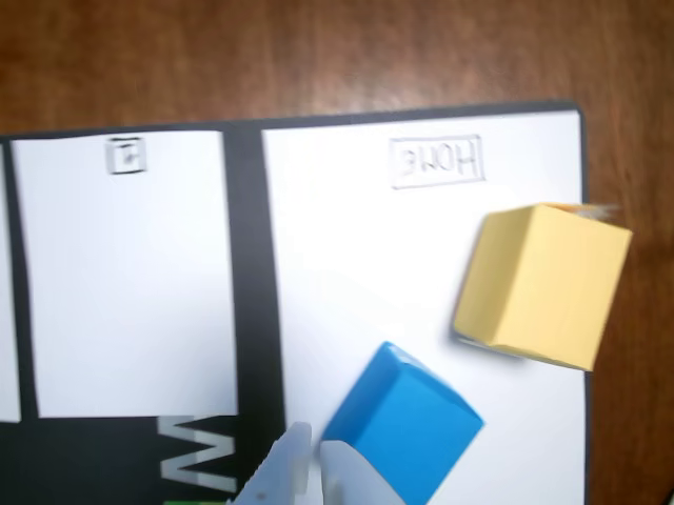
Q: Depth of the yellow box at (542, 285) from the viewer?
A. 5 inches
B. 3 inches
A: A
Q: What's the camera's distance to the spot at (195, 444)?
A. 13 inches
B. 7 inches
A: B
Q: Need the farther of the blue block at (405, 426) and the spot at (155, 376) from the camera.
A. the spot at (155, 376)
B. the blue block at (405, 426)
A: A
